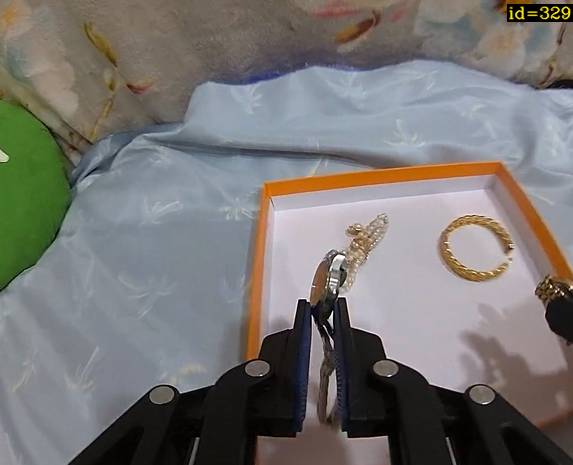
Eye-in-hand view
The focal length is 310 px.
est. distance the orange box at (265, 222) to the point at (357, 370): 16.1cm
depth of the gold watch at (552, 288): 10.4cm
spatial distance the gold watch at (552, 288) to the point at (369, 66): 30.2cm
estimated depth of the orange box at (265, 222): 23.0cm
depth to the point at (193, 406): 7.2cm
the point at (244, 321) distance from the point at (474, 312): 15.3cm
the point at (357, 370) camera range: 7.9cm
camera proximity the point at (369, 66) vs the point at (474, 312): The point at (474, 312)
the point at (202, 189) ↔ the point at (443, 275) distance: 22.3cm
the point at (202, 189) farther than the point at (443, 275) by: 9.6cm
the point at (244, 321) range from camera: 20.2cm
